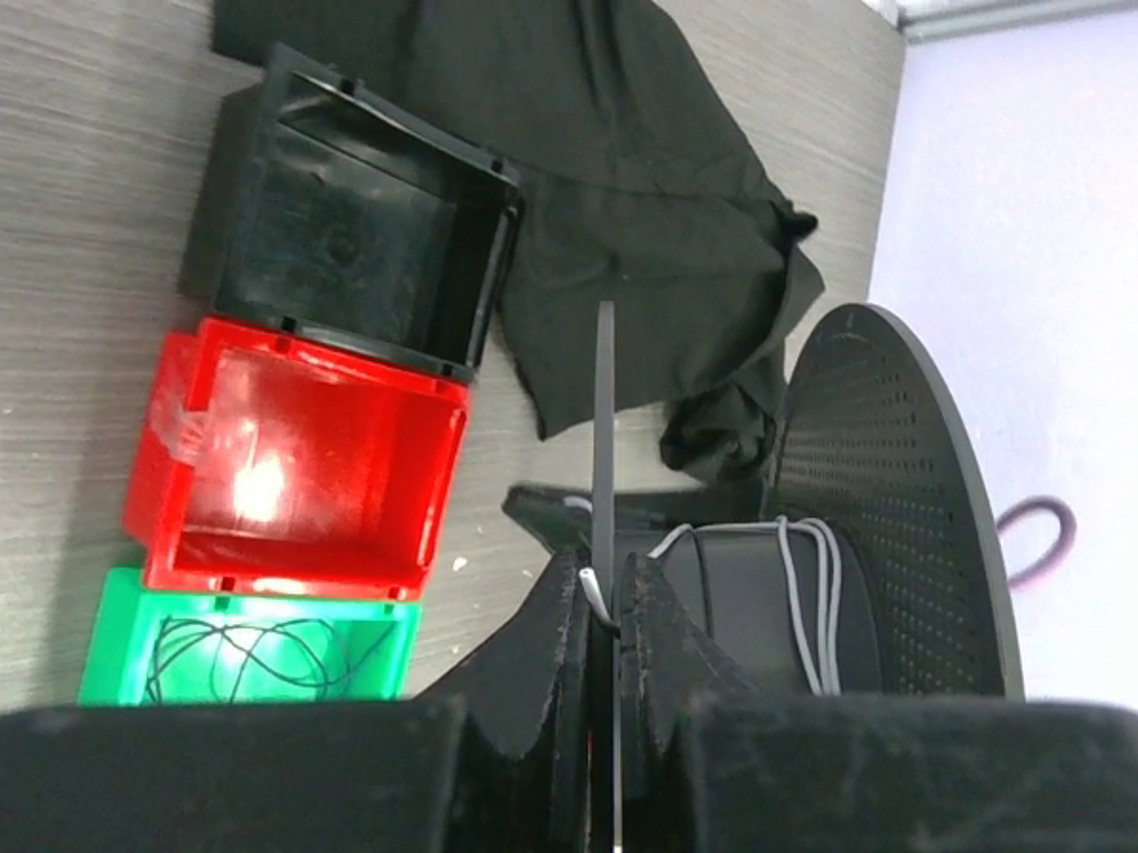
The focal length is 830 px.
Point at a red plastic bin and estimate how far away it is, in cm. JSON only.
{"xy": [303, 436], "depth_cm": 46.9}
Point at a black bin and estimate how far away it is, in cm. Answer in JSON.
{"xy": [354, 229], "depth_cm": 46.5}
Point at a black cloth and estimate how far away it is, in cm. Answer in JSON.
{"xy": [562, 80], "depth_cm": 53.0}
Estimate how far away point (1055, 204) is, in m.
0.80
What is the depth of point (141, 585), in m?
0.35
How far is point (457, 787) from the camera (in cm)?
3.5
